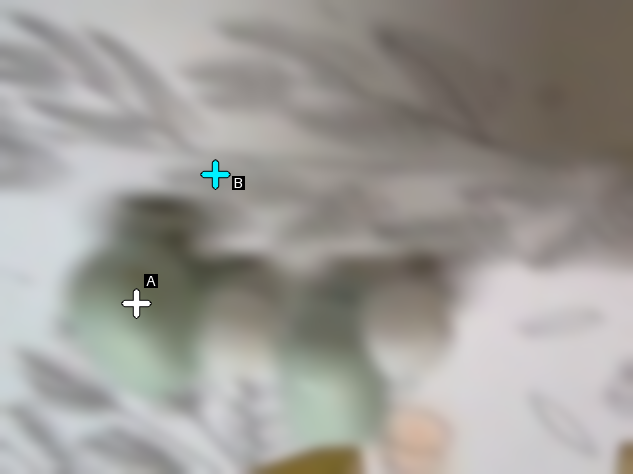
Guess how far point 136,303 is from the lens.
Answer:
11.6 cm
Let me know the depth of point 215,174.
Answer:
11.7 cm
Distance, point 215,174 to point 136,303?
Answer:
1.8 cm
